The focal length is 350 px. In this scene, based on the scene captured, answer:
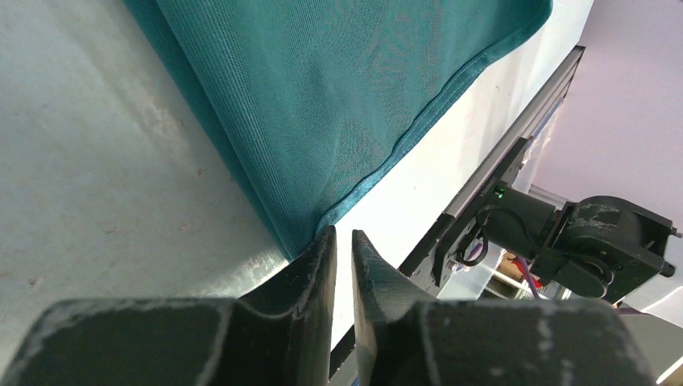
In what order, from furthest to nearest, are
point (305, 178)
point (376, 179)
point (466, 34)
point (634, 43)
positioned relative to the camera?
point (634, 43) → point (466, 34) → point (376, 179) → point (305, 178)

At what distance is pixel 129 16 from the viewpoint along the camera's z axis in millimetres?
67

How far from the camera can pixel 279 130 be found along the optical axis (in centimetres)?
10.6

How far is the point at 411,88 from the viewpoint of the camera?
0.162 meters

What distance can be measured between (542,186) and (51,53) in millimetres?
772

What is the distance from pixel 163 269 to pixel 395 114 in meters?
0.114

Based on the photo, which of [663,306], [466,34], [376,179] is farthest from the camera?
[663,306]

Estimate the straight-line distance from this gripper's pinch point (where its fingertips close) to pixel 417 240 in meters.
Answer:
0.140

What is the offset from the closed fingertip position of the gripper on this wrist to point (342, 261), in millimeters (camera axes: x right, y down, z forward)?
(1, 18, 36)

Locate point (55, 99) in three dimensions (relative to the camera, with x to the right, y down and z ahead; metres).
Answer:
(-0.053, -0.018, 0.064)

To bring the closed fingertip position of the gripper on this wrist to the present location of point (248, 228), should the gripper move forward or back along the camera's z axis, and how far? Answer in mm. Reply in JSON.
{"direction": "back", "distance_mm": 31}

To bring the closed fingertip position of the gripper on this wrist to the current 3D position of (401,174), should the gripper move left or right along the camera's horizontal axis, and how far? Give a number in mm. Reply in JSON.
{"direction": "right", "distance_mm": 35}

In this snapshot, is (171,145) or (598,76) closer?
(171,145)

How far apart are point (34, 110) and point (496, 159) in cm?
37.1

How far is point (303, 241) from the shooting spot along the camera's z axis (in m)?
0.137

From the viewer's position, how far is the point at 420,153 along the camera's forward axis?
205 mm

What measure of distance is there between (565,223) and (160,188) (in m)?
0.351

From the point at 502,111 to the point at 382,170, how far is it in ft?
0.657

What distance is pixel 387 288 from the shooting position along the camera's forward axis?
82mm

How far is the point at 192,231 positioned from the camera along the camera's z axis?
10.1 cm

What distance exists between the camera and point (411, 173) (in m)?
0.207

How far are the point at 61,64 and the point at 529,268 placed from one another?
1.236 ft

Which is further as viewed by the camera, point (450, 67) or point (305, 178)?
point (450, 67)

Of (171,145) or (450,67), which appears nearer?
(171,145)

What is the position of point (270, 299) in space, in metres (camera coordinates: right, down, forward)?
(-0.016, 0.022, 0.074)

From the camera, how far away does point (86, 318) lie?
0.106 feet

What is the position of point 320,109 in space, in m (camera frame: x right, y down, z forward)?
(-0.008, -0.029, 0.120)
